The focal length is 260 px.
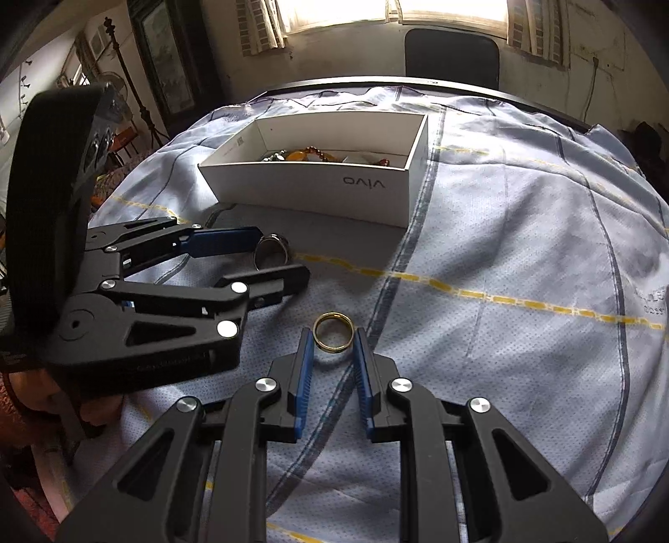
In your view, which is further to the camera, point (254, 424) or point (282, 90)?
point (282, 90)

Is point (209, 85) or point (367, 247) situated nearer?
point (367, 247)

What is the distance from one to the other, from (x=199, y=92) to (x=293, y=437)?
1745mm

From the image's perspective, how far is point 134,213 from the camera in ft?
0.887

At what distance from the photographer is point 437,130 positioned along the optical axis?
10.09 inches

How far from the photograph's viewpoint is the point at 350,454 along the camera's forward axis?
3.70 inches

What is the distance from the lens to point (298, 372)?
8.8 centimetres

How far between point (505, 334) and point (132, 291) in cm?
17.7

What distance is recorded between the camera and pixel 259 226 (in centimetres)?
19.4

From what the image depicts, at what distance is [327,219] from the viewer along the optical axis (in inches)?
7.21

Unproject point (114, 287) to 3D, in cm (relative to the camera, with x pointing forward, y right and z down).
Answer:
(8.0, -9.2, 0.6)

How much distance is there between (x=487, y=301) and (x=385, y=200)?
3.38 inches

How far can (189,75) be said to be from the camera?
101.7 cm

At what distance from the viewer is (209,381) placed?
12.7 cm

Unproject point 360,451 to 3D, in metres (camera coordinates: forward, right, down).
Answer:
(0.094, 0.013, 0.079)

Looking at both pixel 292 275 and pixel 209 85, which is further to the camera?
pixel 209 85

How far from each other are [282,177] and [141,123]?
2464 millimetres
